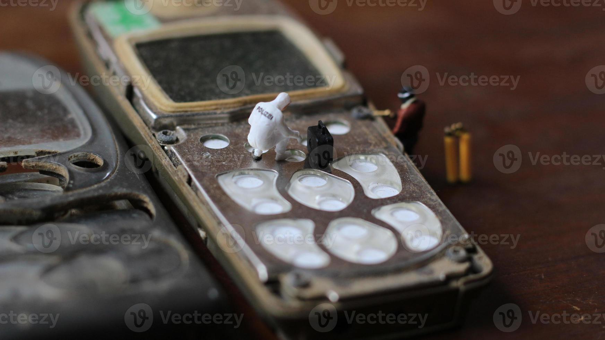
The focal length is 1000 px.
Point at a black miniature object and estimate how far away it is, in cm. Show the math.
Location: (319, 147)
Edge pixels: (319, 121), (322, 170)
Size in pixels = sqrt((322 - 319)**2 + (170 - 121)**2) = 49 px
Actual size ~ 1.0 cm
Depth = focal length * actual size / size in pixels = 1000 * 1.0 / 49 = 20.4 cm
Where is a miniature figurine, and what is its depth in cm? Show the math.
Location: (270, 127)
Edge pixels: (260, 158), (280, 93)
Size in pixels = sqrt((280 - 260)**2 + (158 - 93)**2) = 68 px
Actual size ~ 1.4 cm
Depth = focal length * actual size / size in pixels = 1000 * 1.4 / 68 = 20.6 cm
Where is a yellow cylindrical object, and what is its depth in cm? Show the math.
Location: (465, 157)
Edge pixels: (464, 131), (466, 182)
Size in pixels = sqrt((466 - 464)**2 + (182 - 131)**2) = 51 px
Actual size ~ 1.2 cm
Depth = focal length * actual size / size in pixels = 1000 * 1.2 / 51 = 23.5 cm
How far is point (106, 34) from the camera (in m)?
0.24
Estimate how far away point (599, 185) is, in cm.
23.3
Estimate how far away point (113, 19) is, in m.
0.25
